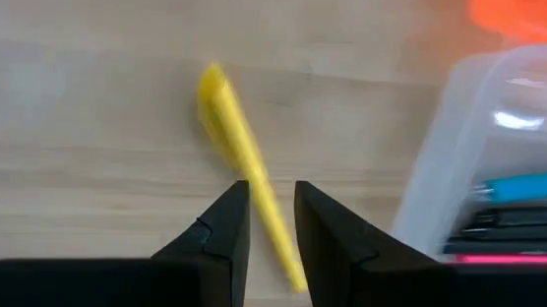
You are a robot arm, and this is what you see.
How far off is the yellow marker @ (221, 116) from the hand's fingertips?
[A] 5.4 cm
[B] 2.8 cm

[A] 5.4 cm

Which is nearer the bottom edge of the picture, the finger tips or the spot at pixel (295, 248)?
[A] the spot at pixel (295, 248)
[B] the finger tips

[A] the spot at pixel (295, 248)

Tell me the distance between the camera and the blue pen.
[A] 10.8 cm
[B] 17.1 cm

[B] 17.1 cm

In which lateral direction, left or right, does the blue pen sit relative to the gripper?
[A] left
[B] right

[B] right

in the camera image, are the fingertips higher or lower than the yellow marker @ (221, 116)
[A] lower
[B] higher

[A] lower

